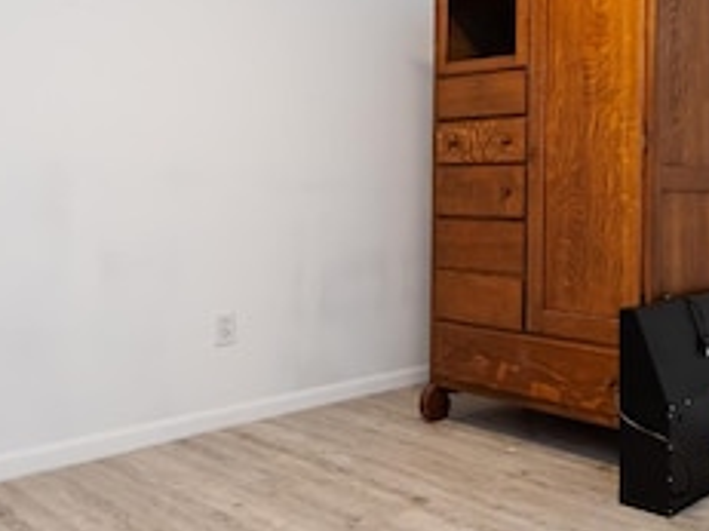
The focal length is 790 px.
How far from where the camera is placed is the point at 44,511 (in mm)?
2633

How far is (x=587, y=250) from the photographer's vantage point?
2.51 metres

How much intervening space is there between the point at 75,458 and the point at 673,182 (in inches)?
85.5

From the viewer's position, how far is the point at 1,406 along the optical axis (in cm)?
294

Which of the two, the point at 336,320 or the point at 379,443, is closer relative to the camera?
the point at 379,443

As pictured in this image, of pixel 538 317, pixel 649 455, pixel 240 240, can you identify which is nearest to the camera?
pixel 649 455

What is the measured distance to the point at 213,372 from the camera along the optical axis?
3.31 meters

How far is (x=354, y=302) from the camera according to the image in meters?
3.65

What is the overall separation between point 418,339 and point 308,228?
79cm

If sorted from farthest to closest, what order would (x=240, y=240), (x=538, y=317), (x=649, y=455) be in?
1. (x=240, y=240)
2. (x=538, y=317)
3. (x=649, y=455)

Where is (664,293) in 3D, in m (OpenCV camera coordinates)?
(1.00, 0.10, 2.38)

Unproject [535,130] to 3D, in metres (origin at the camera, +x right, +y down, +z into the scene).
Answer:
(0.65, -0.48, 2.70)

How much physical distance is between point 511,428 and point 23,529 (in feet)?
5.06

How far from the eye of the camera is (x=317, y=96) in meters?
3.50

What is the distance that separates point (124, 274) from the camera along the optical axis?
10.2 ft

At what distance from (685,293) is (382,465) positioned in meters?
1.16

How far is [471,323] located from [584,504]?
36.5 inches

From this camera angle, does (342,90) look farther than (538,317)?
Yes

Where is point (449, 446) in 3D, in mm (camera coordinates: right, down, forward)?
(371, 645, 2899)

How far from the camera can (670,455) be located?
2.08 meters

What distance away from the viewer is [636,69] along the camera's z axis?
7.60 ft

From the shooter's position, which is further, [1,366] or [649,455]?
[1,366]

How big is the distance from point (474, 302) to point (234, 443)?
38.5 inches
